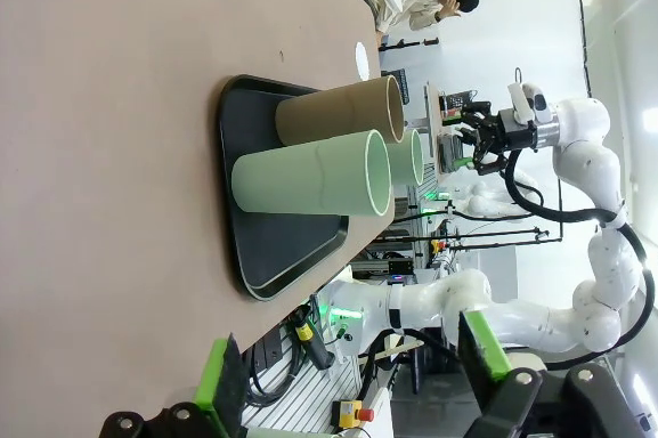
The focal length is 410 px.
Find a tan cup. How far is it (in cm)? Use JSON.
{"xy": [363, 106], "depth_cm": 48.6}
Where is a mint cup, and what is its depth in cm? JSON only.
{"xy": [338, 175], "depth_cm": 38.4}
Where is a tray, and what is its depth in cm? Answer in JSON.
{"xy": [275, 246], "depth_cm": 50.9}
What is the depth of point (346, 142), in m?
0.39
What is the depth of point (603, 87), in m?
3.35
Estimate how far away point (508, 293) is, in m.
2.35
